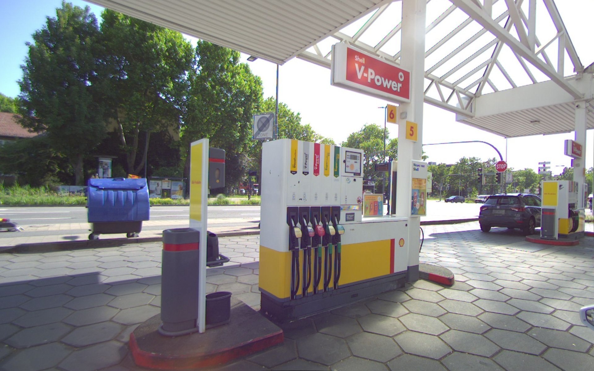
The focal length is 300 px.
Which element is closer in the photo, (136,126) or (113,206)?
(113,206)

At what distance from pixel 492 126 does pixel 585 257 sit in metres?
11.8

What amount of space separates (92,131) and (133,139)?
6006 mm

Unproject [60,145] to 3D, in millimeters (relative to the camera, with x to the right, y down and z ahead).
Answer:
(-24438, -4198, 31163)

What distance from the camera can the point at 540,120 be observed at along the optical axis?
15200 mm

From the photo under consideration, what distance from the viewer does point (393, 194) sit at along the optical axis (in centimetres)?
510

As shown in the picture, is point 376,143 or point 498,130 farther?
point 376,143

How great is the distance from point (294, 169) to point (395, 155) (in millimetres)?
2384

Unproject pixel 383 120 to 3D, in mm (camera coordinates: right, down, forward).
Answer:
(1428, -1098, 5140)

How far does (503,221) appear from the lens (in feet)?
37.6

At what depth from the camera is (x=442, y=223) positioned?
14.5m

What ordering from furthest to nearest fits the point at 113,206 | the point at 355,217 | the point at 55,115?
the point at 55,115
the point at 113,206
the point at 355,217

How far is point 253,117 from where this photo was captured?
497 inches

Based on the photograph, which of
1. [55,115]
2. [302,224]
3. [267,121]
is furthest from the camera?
[55,115]

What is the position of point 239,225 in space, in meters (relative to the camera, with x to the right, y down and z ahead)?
(-2.18, 1.32, 11.17)

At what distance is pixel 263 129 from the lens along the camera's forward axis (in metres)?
12.4

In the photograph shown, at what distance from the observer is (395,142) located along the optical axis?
16.5ft

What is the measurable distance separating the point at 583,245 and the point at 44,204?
1004 inches

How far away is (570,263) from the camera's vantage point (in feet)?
20.8

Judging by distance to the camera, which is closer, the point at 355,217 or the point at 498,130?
the point at 355,217

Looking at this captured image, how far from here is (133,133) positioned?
1477 inches

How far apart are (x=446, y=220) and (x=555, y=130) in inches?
314

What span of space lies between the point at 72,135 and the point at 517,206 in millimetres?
37872
